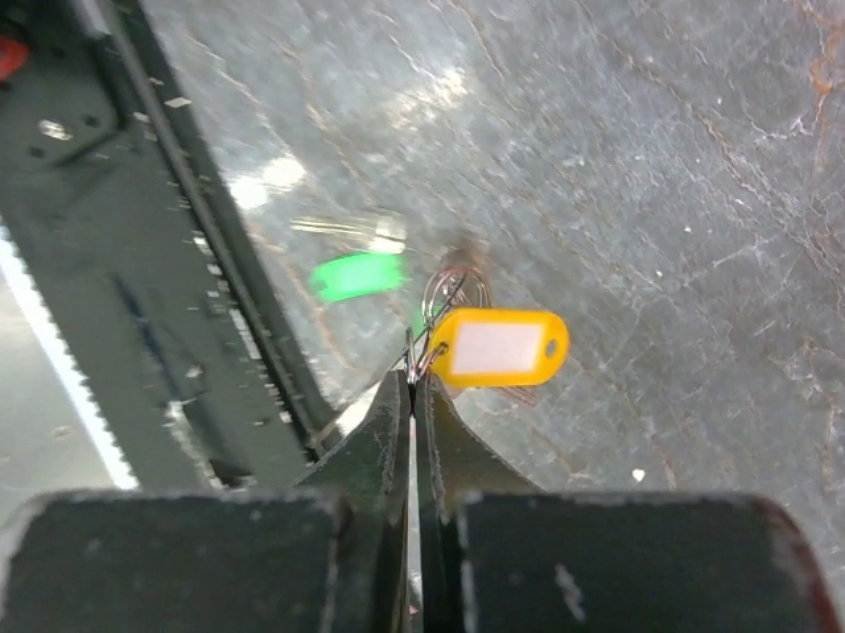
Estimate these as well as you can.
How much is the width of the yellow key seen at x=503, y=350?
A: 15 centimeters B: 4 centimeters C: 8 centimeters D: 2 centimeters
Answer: D: 2 centimeters
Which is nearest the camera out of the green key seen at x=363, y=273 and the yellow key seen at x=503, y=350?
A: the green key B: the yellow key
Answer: B: the yellow key
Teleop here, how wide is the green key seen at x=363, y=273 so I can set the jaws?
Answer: 2 centimeters
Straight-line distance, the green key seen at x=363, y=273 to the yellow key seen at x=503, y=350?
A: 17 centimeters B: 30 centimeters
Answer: A: 17 centimeters
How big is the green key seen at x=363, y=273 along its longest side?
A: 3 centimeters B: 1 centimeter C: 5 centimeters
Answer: C: 5 centimeters
